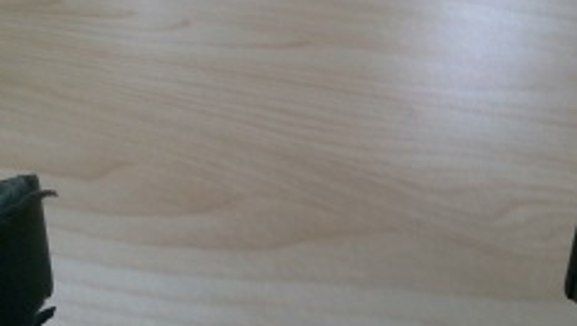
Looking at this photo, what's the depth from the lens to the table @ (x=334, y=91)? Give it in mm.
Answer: approx. 239 millimeters
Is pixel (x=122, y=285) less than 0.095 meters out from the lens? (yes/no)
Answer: no
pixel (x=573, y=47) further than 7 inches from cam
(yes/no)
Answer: yes
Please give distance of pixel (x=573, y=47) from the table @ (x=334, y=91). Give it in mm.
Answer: approx. 117 millimeters
